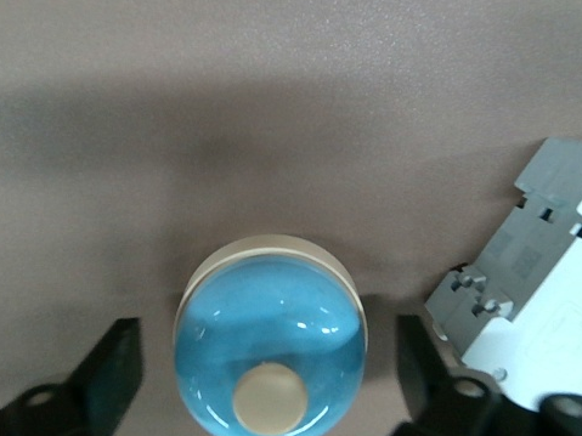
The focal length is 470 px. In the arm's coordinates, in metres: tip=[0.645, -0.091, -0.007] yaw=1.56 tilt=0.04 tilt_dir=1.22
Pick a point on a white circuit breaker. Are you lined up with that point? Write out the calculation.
White circuit breaker: pixel (570, 307)
Spot straight below the gripper: (268, 328)
Error right in the image ≈ 0.085 m
Error up in the image ≈ 0.021 m
Image right, in the arm's axes = (cos(yaw), sin(yaw)) = (cos(1.56), sin(1.56)) = (0.011, 1.000)
Image up, in the arm's axes = (-sin(yaw), cos(yaw)) = (-1.000, 0.011)
Move = error right × image right + error up × image up = 0.085 × (0.011, 1.000) + 0.021 × (-1.000, 0.011) = (-0.020, 0.085) m
New position = tip + move = (0.645, -0.091) + (-0.020, 0.085) = (0.625, -0.006) m
Distance to move = √((-0.020)² + 0.085²) = 0.087 m
Lined up (within 0.02 m)? 0.087 ≥ 0.02, so no
